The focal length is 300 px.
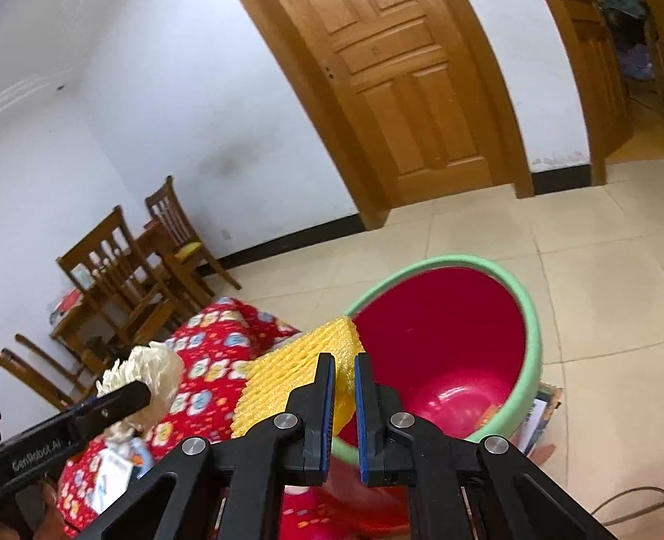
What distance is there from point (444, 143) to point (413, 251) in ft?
2.159

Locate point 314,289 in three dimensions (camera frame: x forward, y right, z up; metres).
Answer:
(1.561, -0.092, -0.099)

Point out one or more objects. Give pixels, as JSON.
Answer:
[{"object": "yellow foam net", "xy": [295, 365]}]

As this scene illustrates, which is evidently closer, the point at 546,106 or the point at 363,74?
the point at 546,106

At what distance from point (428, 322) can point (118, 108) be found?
9.216 ft

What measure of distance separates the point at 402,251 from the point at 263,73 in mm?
1222

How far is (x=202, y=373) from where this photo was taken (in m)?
0.361

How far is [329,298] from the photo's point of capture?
1417 millimetres

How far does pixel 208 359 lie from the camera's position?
383 mm

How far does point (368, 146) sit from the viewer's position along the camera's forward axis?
1657mm

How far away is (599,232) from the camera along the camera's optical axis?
0.841m

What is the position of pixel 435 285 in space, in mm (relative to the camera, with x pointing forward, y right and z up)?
(354, 126, -18)

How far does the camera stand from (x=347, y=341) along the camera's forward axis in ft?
0.464

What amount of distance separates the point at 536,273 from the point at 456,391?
29.00 inches

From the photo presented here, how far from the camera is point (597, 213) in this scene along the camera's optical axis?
0.913 metres

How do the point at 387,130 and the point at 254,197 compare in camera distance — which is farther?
the point at 254,197

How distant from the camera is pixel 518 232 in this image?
1.110 m

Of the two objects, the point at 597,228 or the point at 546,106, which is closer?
the point at 597,228
